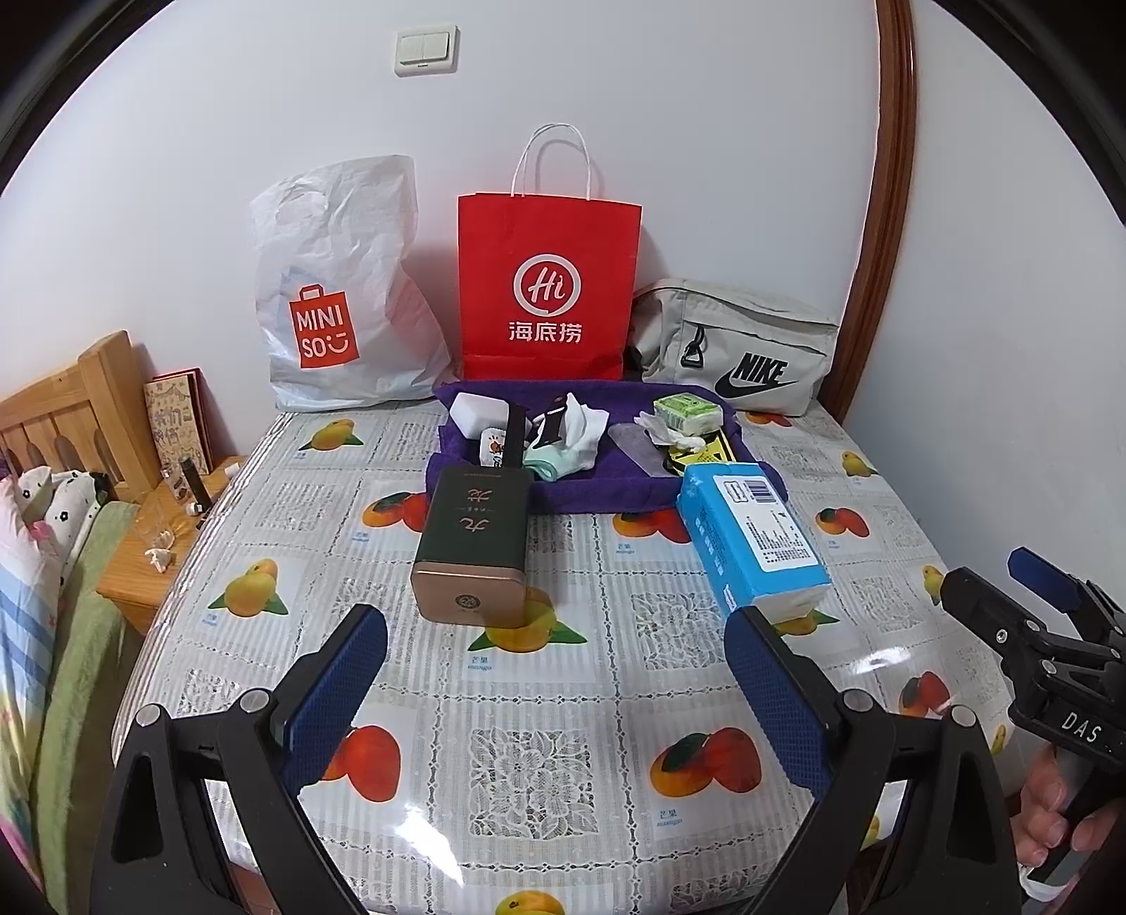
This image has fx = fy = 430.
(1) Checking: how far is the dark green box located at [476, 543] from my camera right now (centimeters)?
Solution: Approximately 30.2 cm.
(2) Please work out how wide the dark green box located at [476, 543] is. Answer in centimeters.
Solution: It's about 7.7 cm across.
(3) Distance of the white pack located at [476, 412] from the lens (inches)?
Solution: The camera is 17.4 in from the white pack located at [476, 412].
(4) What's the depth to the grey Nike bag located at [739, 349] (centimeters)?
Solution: Approximately 55.7 cm.
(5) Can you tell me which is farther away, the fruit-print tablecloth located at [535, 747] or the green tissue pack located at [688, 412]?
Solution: My answer is the green tissue pack.
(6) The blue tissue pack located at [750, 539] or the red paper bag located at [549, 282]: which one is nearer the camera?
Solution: The blue tissue pack is nearer.
